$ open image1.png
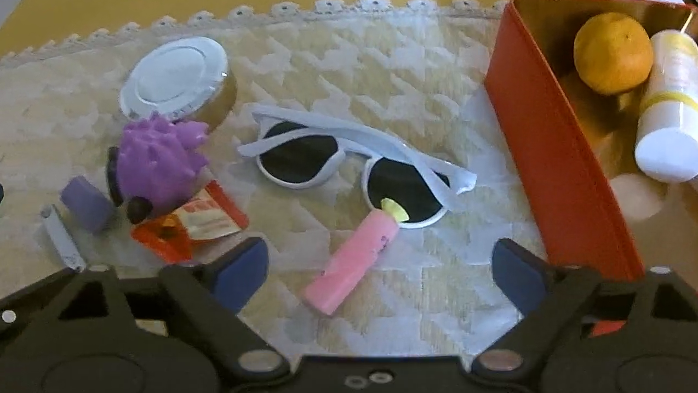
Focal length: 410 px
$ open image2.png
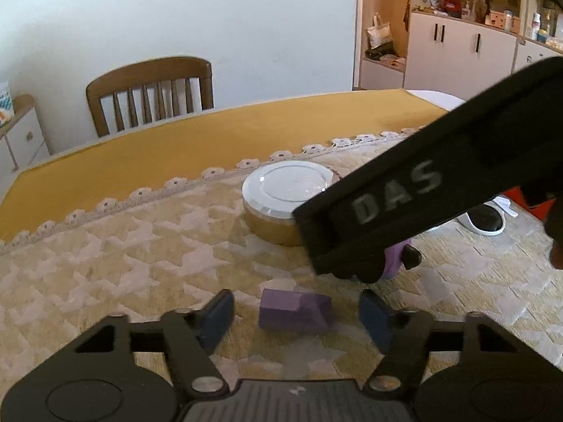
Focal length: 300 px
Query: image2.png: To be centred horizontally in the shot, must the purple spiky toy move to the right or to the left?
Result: left
